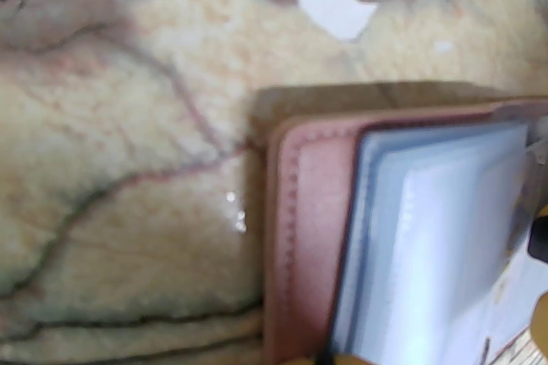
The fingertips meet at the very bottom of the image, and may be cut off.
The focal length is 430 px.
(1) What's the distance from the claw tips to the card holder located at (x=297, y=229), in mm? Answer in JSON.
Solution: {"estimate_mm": 38}
